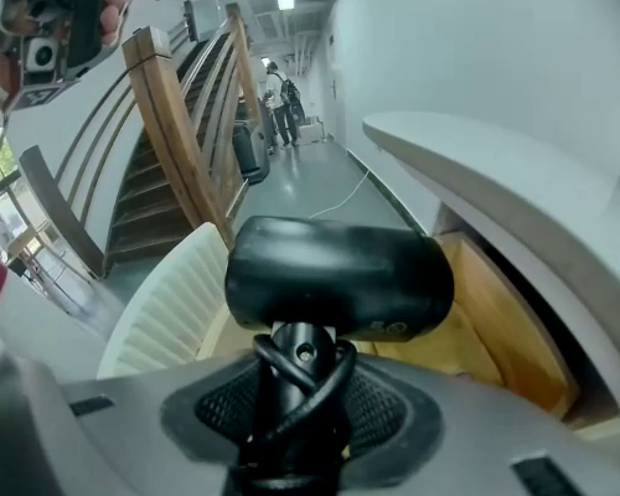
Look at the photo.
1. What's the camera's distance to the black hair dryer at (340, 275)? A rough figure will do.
about 87 mm
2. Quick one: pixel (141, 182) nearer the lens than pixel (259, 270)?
no
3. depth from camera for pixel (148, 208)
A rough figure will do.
about 1268 mm
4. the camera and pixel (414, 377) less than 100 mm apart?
yes
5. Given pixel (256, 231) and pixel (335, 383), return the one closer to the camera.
pixel (335, 383)
